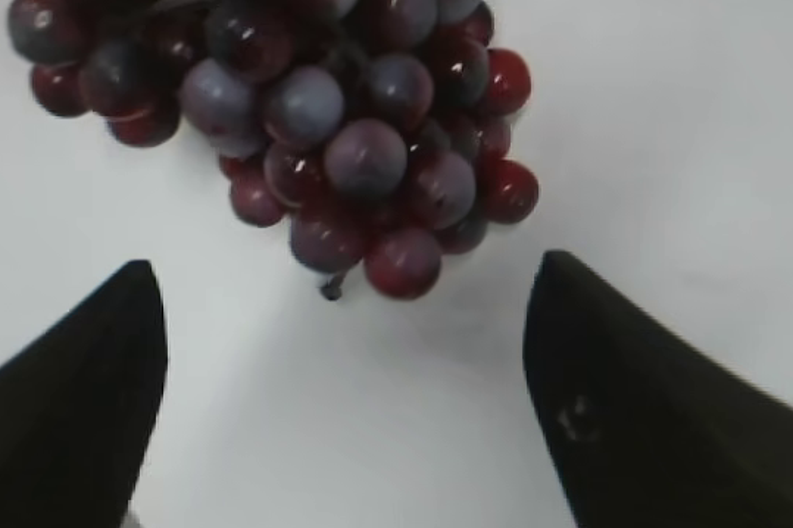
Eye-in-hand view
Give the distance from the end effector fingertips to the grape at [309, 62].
Around 5.5 cm, I'd say.
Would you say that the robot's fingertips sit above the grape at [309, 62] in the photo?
No.
